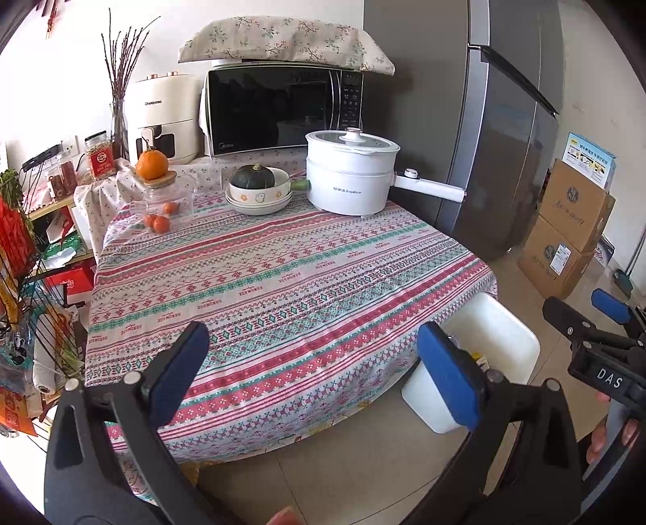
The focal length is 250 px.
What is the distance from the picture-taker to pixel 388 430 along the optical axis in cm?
45.7

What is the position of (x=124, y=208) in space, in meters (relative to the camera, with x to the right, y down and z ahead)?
(-0.554, -0.135, 0.569)

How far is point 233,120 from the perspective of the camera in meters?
0.559

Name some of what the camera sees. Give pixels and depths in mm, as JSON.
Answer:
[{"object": "microwave", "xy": [282, 109], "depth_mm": 596}, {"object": "green squash", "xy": [252, 177], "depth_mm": 532}, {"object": "patterned cloth", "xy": [282, 274], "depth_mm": 429}, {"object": "white electric pot", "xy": [349, 177], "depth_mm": 526}]

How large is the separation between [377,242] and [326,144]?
0.784 feet

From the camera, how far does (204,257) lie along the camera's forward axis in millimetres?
453

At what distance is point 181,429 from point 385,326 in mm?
308

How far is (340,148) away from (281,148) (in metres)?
0.272

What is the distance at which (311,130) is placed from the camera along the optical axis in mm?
672

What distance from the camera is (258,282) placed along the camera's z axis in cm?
41.0

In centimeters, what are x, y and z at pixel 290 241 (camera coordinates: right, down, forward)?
(-4.4, -2.5, 50.5)

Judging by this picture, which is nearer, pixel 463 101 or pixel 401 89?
pixel 463 101

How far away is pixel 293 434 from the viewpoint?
0.996ft

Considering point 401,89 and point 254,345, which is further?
point 401,89

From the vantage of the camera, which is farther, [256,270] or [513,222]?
[513,222]

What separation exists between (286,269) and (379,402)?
0.408 m

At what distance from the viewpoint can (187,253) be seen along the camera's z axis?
459 millimetres

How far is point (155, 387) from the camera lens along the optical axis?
6.1 centimetres
